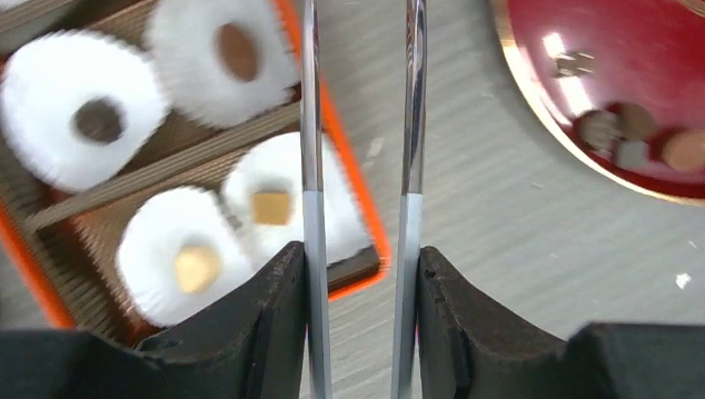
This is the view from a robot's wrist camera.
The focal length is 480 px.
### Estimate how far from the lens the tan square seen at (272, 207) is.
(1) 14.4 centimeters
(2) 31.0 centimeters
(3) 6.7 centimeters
2

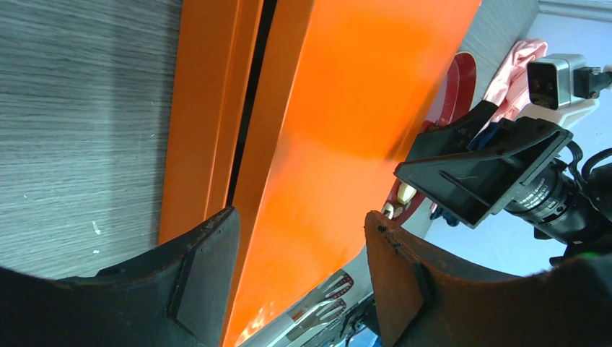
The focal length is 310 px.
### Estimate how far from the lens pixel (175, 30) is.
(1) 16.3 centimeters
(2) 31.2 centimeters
1

